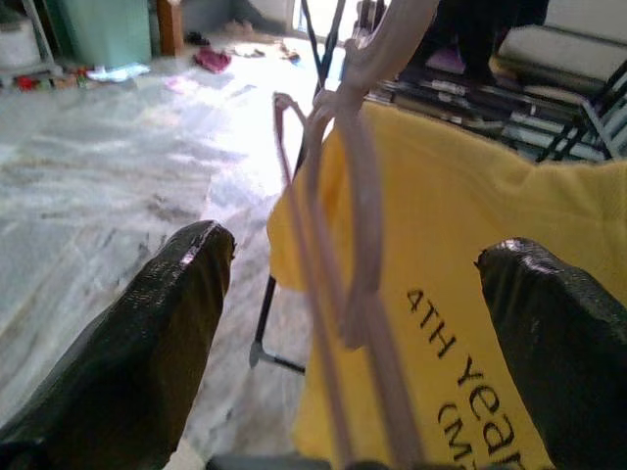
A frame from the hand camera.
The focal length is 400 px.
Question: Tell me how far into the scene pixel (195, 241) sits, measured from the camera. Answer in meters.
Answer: Approx. 0.087m.

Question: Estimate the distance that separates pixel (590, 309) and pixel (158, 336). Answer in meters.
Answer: Approx. 0.071m.

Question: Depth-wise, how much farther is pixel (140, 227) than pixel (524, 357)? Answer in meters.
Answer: Approx. 1.078m.

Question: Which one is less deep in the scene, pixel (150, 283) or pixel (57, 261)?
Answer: Pixel (150, 283).

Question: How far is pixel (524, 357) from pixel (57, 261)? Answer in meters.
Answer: Approx. 1.178m.

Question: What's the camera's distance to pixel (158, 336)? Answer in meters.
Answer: Approx. 0.062m.

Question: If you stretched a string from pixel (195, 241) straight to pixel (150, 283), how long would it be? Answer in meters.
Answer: Approx. 0.017m.

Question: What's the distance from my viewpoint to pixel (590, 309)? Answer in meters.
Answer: Approx. 0.069m.

